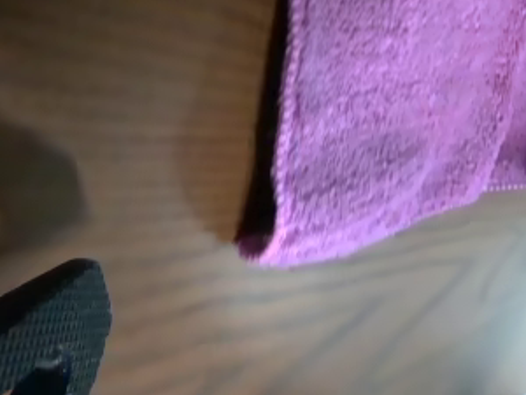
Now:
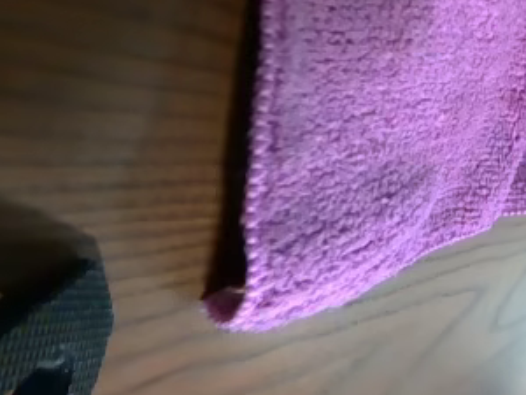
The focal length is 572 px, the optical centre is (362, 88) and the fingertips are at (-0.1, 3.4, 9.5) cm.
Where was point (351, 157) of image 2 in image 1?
[357, 127]
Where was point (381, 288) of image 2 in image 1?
[379, 249]
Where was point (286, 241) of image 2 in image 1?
[306, 191]
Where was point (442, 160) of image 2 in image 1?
[434, 136]
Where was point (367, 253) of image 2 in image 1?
[370, 208]
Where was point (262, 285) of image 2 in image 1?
[287, 224]
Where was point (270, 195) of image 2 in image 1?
[294, 152]
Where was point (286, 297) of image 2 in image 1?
[305, 237]
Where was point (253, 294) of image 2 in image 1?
[280, 231]
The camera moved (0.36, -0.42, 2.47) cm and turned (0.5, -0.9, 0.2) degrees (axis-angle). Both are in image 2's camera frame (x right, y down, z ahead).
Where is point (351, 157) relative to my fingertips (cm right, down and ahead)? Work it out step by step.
Same point in image 1: (357, 127)
Lens distortion: small
Without the rotation = (357, 127) rotated by (-0.5, 0.9, -0.2) degrees = (366, 132)
Parallax in y = 132 - 157 = -25 px
Pixels from centre = 132 - 88 = 44 px
Depth = (focal length * move down - pixels from centre * move ahead) / parallax = (572 * (-0.42) - 44 * 2.47) / (-25) = (-240.24 - 108.68) / (-25) = -348.92 / (-25) = 14.0 cm
Right of the camera = (x - centre x) * depth / focal length = (351 - 362) * 14.0 / 572 = -0.3 cm
Down from the camera = (y - centre y) * depth / focal length = (157 - 88) * 14.0 / 572 = 1.7 cm
Offset = (right, down, depth) - fingertips = (-0.3, 1.7, 14.0) - (-0.1, 3.4, 9.5) = (-0.2, -1.7, 4.5) cm
Would closing now pinch that exact spot? no
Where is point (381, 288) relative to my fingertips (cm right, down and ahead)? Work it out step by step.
Same point in image 1: (379, 249)
Lens distortion: small
Without the rotation = (379, 249) rotated by (-0.5, 0.9, -0.2) degrees = (389, 254)
Parallax in y = 254 - 288 = -34 px
Pixels from centre = 254 - 88 = 166 px
Depth = (focal length * move down - pixels from centre * move ahead) / parallax = (572 * (-0.42) - 166 * 2.47) / (-34) = (-240.24 - 410.02) / (-34) = -650.26 / (-34) = 19.1 cm
Right of the camera = (x - centre x) * depth / focal length = (381 - 362) * 19.1 / 572 = 0.6 cm
Down from the camera = (y - centre y) * depth / focal length = (288 - 88) * 19.1 / 572 = 6.7 cm
Offset = (right, down, depth) - fingertips = (0.6, 6.7, 19.1) - (-0.1, 3.4, 9.5) = (0.7, 3.3, 9.6) cm
Would closing now pinch that exact spot? no
